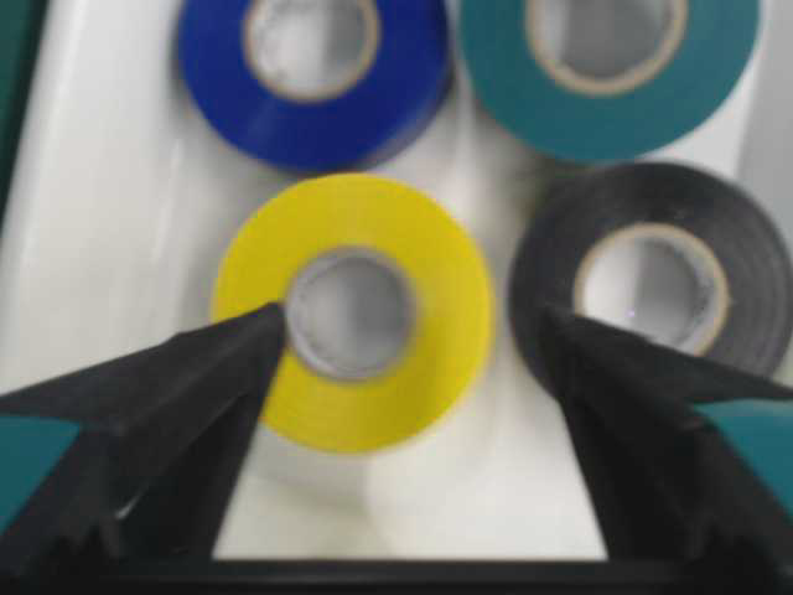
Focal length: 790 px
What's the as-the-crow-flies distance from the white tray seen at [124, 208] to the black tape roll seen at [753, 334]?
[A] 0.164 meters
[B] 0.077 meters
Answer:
A
